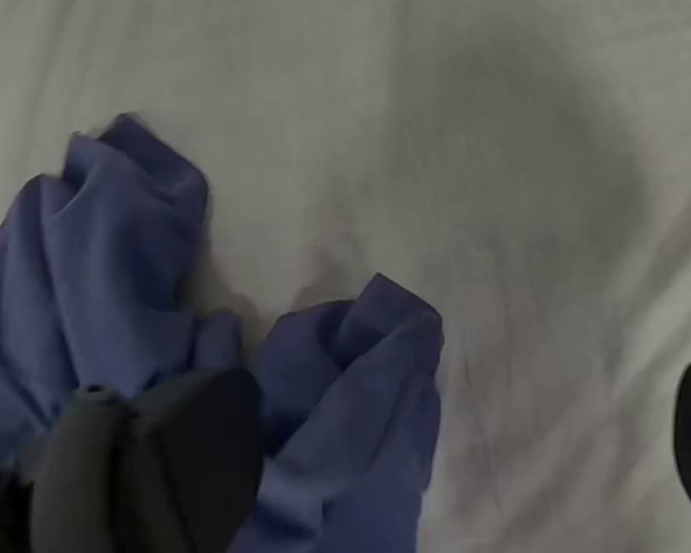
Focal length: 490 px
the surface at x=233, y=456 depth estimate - 10.4 cm.
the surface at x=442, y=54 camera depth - 20.7 cm.
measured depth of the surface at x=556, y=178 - 18.9 cm.
